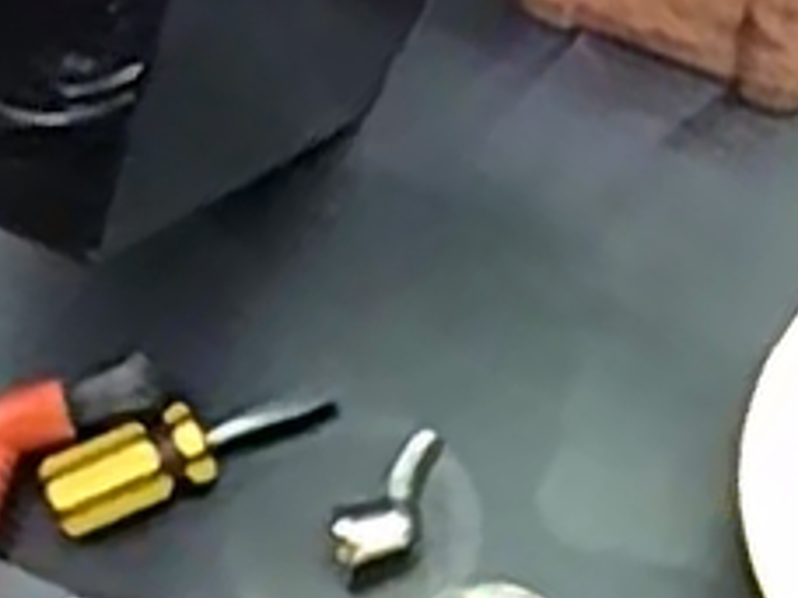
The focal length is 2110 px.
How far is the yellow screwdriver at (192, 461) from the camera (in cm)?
55.3
